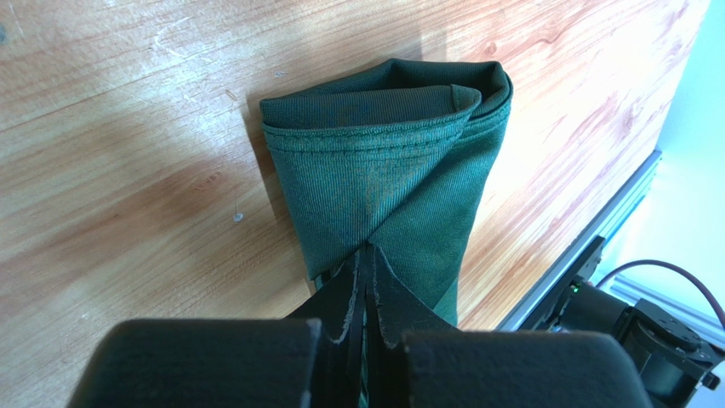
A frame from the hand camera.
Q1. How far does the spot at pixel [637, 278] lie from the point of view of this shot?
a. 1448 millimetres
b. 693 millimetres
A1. b

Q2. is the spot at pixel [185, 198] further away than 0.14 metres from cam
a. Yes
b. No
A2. b

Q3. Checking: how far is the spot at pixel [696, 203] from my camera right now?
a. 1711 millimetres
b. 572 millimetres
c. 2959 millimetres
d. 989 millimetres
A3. b

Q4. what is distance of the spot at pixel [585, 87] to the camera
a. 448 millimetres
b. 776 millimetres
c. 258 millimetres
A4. c

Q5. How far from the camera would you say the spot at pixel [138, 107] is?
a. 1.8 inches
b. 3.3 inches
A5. b

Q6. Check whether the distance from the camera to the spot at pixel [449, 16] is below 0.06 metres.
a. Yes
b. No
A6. b

